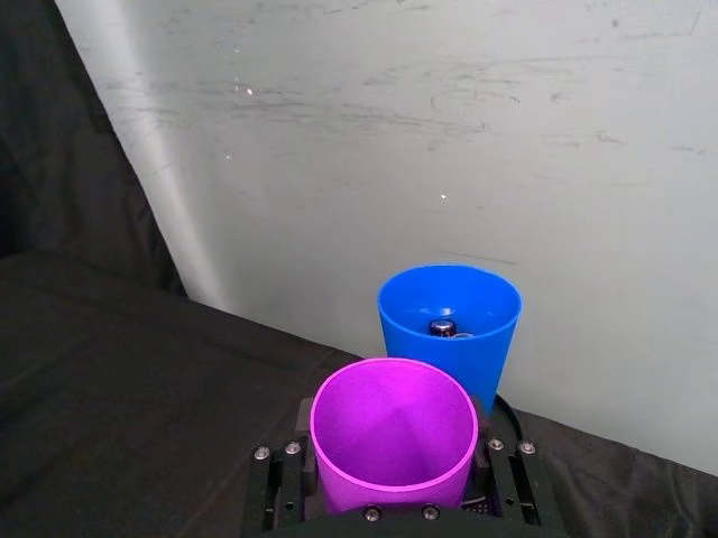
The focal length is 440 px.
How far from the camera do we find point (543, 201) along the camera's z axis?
547 mm

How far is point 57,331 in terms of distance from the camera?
0.504 meters

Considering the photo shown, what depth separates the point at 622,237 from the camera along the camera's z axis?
523 mm

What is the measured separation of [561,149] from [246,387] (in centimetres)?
43.0

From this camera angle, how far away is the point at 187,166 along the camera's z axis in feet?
2.784

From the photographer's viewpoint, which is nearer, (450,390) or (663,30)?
(450,390)

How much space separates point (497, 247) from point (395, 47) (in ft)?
0.961

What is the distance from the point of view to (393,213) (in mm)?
670

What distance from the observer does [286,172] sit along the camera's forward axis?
0.732m

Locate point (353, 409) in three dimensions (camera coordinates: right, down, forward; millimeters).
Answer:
(-1, 43, 137)

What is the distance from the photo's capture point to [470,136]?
0.551m

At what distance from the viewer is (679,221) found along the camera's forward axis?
0.485 metres

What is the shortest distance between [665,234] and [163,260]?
2.739 ft

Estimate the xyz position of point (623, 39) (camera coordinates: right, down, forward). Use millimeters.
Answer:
(260, -225, 428)

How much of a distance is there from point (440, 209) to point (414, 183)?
52mm

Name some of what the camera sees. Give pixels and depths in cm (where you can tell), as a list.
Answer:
- blue cup (449, 319)
- purple cup (392, 432): 14.4 cm

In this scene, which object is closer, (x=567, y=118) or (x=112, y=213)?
(x=567, y=118)

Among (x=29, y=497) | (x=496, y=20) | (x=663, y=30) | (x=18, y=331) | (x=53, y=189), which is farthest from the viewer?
(x=53, y=189)
